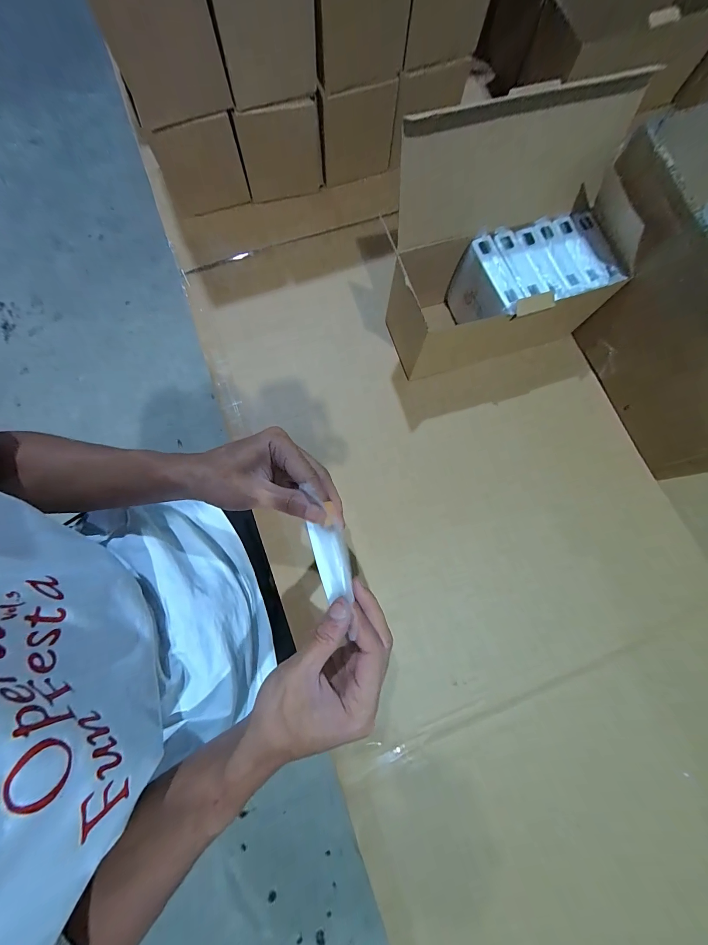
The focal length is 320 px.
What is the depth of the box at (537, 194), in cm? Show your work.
Endpoints: (656, 67), (407, 378)
Real size ≈ 39.8 cm
Size in pixels = √((656 - 407)² + (378 - 67)²) = 398 px
Distance from the camera = focal length × real size / size in pixels = 320 × 39.8 / 398 = 32.0 cm
